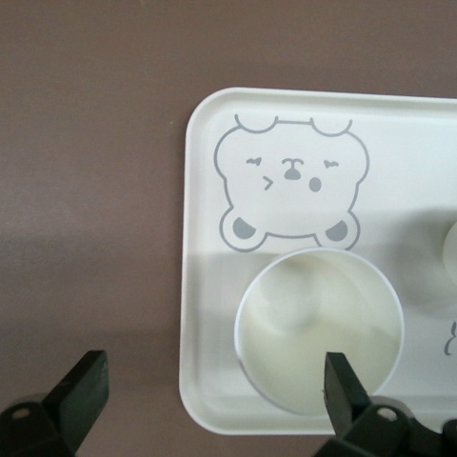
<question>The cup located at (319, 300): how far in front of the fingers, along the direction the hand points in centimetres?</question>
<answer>8.4</answer>
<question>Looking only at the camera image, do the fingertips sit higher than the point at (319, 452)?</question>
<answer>Yep.</answer>
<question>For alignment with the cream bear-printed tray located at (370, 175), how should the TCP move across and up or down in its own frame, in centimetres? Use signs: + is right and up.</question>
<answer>(9.9, 9.3)</answer>
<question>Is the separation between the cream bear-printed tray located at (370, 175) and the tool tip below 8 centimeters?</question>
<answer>Nope.</answer>
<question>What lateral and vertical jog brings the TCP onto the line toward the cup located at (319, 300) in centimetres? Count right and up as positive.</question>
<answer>(6.4, 1.0)</answer>
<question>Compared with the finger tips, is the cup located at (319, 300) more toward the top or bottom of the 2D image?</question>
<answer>Top.</answer>
